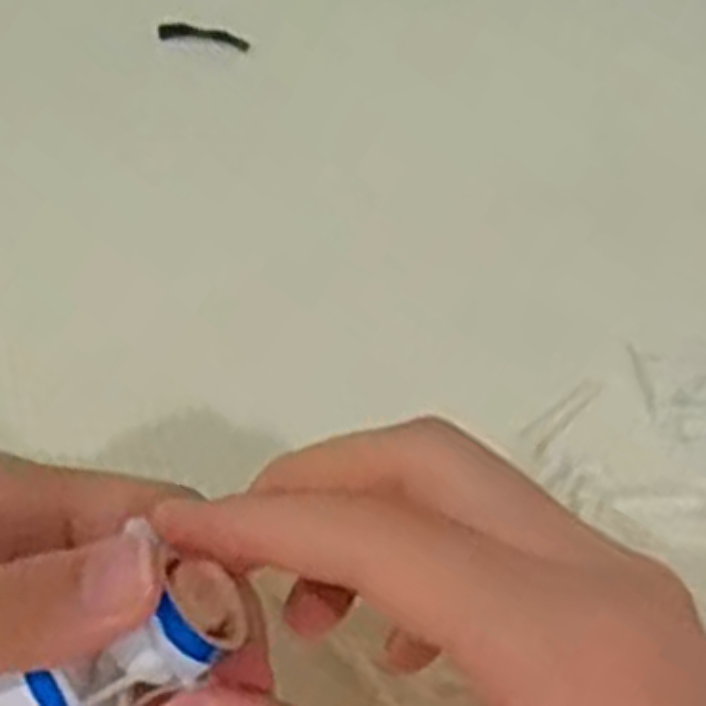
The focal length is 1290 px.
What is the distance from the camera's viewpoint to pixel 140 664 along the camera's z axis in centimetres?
25.2

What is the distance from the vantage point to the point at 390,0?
0.568m

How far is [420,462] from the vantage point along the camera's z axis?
0.253 metres

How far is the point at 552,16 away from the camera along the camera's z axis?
1.838 feet

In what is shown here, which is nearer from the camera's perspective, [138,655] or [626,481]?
[138,655]

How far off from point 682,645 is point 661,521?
0.167 metres

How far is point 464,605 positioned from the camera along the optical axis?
22.8 centimetres

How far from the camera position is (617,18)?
21.89 inches

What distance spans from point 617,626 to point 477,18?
0.394 metres

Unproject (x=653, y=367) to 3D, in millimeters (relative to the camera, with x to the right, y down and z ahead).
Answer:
(100, 5, 435)

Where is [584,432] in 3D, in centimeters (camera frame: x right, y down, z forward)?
(7.4, 2.5, 41.5)

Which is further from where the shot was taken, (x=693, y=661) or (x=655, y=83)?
(x=655, y=83)

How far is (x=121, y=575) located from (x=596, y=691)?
0.292 feet

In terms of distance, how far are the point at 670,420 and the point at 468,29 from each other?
223 mm

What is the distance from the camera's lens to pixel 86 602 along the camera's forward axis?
0.241m

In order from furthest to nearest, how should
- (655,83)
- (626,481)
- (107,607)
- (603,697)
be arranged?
1. (655,83)
2. (626,481)
3. (107,607)
4. (603,697)

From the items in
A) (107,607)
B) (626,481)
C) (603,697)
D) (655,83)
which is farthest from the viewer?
(655,83)

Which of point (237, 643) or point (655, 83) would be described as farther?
point (655, 83)

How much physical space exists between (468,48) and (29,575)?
1.244ft

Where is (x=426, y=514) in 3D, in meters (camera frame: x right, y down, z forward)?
(0.014, 0.030, 0.243)

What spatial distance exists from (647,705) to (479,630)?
30 mm

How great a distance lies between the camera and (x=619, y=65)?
551 millimetres

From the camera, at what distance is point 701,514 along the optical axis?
395mm
